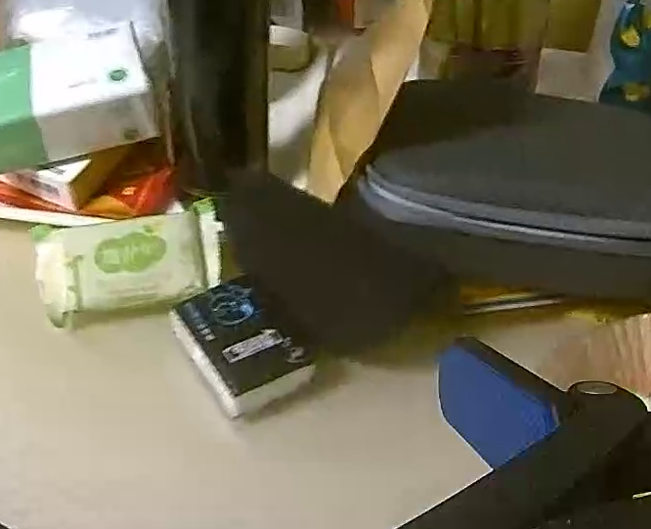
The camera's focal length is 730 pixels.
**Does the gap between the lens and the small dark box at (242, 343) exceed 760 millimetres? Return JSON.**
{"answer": false}

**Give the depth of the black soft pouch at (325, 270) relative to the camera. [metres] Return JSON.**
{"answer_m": 0.395}

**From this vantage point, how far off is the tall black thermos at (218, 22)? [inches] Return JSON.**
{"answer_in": 15.7}

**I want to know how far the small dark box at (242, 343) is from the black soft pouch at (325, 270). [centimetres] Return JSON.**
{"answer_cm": 5.9}

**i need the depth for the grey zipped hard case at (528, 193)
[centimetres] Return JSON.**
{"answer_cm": 39.7}

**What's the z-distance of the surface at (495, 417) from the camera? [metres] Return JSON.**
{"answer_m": 0.114}

